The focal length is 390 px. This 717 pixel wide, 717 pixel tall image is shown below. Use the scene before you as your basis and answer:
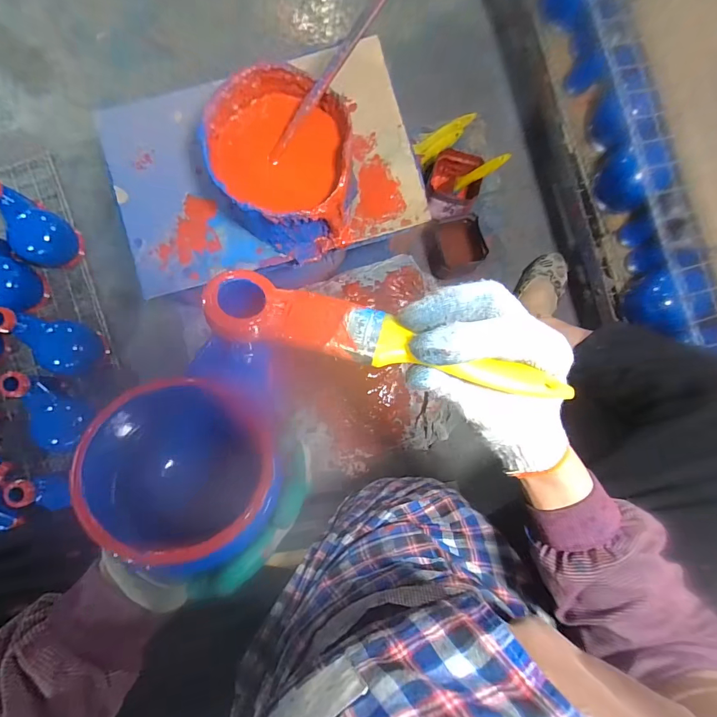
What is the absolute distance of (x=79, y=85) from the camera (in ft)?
2.592

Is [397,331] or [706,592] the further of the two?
[706,592]

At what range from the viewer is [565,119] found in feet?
2.198

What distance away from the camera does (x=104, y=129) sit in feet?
1.689

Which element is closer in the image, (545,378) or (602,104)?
(545,378)

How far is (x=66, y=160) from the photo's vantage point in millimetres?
778

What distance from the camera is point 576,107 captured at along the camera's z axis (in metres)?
0.663

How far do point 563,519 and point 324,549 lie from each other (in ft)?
0.819

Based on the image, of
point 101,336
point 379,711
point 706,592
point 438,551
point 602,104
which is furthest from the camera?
point 101,336

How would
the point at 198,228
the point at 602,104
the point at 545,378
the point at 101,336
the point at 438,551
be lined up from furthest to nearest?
the point at 101,336, the point at 602,104, the point at 198,228, the point at 438,551, the point at 545,378

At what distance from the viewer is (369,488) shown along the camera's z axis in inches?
20.19

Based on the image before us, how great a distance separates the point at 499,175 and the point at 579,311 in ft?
0.974

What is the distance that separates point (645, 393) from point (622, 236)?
301mm

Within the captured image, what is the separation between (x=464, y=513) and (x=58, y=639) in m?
0.339

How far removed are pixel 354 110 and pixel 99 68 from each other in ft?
1.991

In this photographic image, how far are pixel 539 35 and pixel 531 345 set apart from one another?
27.73 inches

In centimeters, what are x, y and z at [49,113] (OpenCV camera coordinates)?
(-58.8, -46.2, 78.2)

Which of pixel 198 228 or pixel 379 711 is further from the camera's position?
pixel 198 228

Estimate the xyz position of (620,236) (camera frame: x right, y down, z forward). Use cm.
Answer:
(42.9, -19.6, 65.0)

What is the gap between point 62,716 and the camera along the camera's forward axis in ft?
0.741

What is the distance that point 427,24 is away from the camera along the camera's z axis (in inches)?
31.88

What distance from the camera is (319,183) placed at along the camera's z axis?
480 millimetres

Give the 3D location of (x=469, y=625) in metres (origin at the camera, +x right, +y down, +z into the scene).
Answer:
(0.065, 0.156, 0.220)
